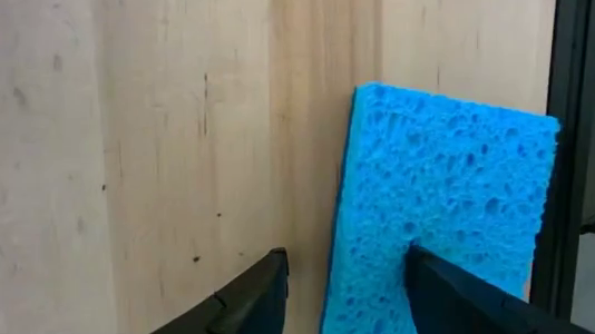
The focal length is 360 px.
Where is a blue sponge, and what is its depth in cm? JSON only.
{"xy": [449, 158], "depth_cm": 9.9}
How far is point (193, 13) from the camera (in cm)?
8.9
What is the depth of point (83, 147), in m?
0.088
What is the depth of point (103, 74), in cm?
8.7
